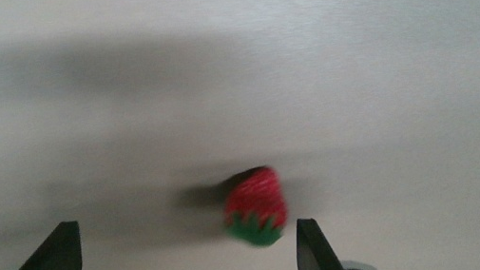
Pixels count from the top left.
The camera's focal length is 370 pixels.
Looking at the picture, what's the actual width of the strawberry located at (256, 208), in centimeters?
Somewhere near 2.9 cm.
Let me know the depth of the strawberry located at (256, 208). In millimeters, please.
I'd estimate 176 mm.
